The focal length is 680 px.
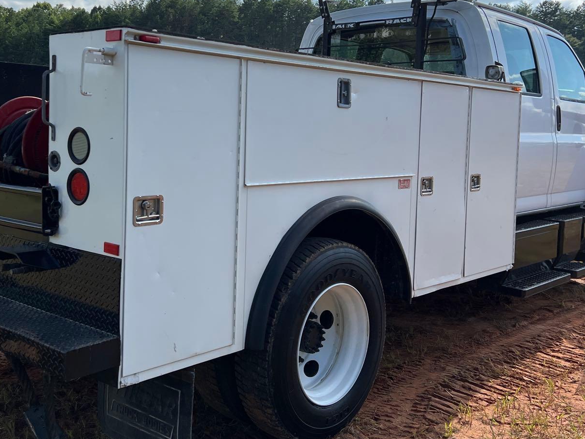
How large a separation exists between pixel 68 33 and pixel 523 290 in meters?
3.80

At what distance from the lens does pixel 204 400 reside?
335 centimetres

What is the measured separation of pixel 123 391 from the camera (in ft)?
9.66

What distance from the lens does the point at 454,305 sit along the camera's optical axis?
632cm

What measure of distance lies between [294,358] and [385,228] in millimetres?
946

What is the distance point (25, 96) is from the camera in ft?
13.4

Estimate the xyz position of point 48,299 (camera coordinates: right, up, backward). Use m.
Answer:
(-1.04, -0.34, -2.85)

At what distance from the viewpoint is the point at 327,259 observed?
10.9 ft

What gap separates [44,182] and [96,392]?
4.48 ft

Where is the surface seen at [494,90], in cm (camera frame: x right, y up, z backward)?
(135, 87, -463)

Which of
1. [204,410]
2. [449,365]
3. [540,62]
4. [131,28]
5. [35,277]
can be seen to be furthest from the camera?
[540,62]

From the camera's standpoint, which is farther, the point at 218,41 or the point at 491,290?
the point at 491,290

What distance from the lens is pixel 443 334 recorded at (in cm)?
549

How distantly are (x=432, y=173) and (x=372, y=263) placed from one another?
77 centimetres

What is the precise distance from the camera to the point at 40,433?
273 centimetres

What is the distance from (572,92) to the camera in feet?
20.5

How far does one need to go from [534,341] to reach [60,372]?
4.11 metres

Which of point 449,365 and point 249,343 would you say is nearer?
point 249,343

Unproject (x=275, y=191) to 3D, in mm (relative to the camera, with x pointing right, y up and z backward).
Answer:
(-77, 127, -3053)

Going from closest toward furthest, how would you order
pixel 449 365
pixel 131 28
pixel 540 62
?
1. pixel 131 28
2. pixel 449 365
3. pixel 540 62

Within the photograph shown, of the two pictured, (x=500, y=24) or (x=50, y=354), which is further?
(x=500, y=24)

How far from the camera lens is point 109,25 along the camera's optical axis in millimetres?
2369

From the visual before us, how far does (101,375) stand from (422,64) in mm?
3630
